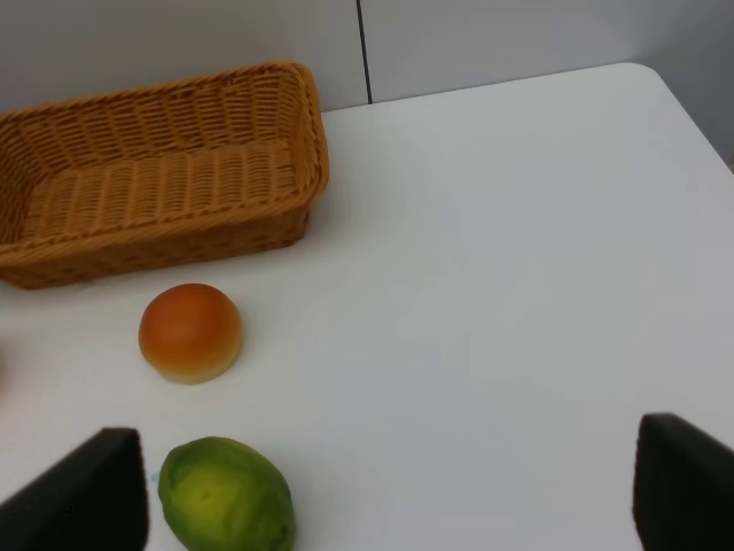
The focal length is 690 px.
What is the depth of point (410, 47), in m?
0.638
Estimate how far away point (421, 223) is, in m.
0.549
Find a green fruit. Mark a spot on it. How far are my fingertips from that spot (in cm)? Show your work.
Where the fingertips would meet: at (392, 457), depth ≈ 12.0 cm
Green fruit: at (226, 497), depth ≈ 34.7 cm
Ahead = object depth − fingertip depth = 34.7 − 12.0 = 22.7 cm
Right of the fingertips ≈ -7.4 cm
Down from the fingertips ≈ 7.8 cm
Straight-line distance = √(ahead² + right² + down²) = √(22.7² + (-7.4)² + 7.8²) = 25.1 cm
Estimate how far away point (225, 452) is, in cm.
36.6
